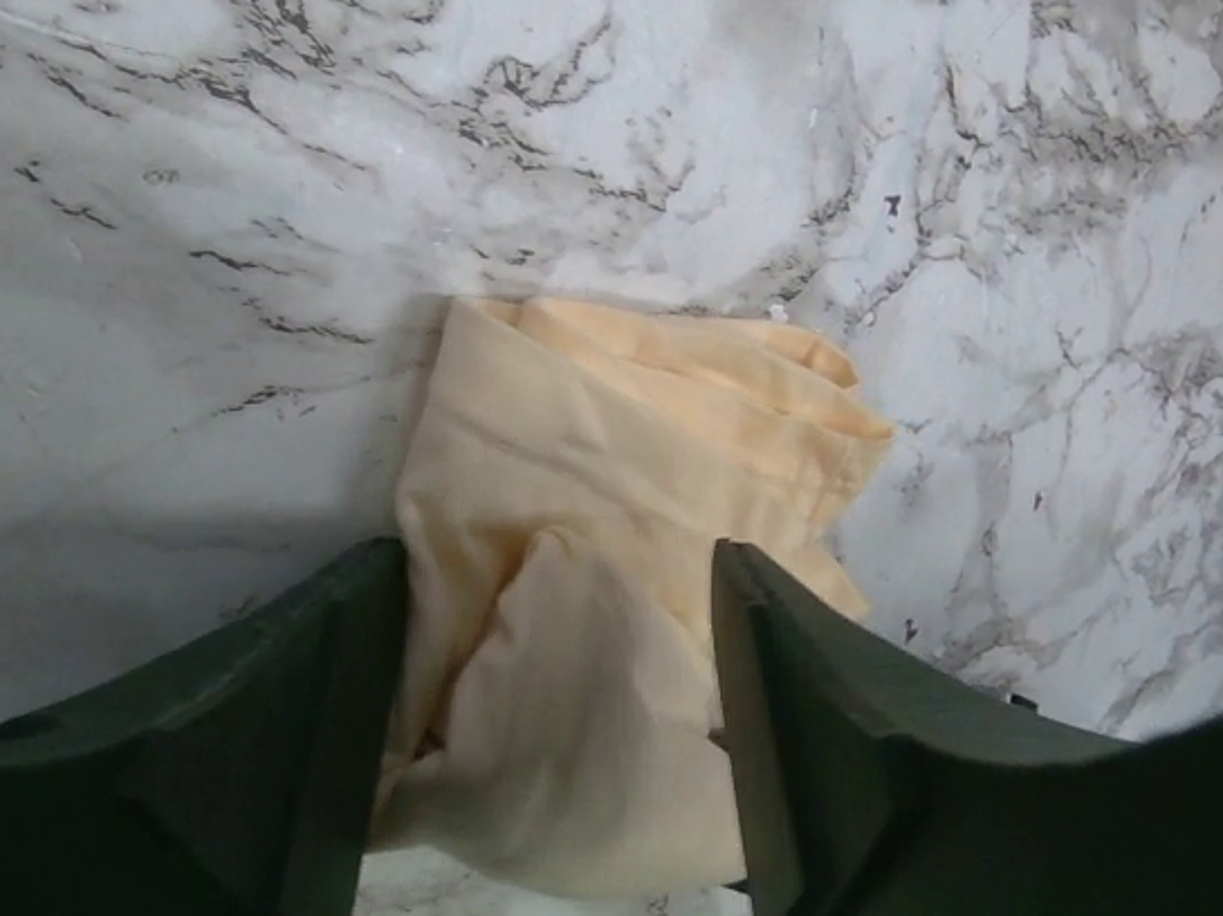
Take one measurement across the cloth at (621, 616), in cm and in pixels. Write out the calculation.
True size: about 10.4 cm
Opposite edges: (582, 895), (664, 318)
Size in pixels = sqrt((664 - 582)^2 + (895 - 318)^2) = 583 px
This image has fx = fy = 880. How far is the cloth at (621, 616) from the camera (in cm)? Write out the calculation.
Depth = focal length * true size / size in pixels = 880 * 10.4 / 583 = 15.7 cm
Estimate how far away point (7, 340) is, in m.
0.111
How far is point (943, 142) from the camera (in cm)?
22.2
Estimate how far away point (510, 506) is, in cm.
15.0
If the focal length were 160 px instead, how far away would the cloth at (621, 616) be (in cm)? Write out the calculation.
Depth = focal length * true size / size in pixels = 160 * 10.4 / 583 = 2.9 cm
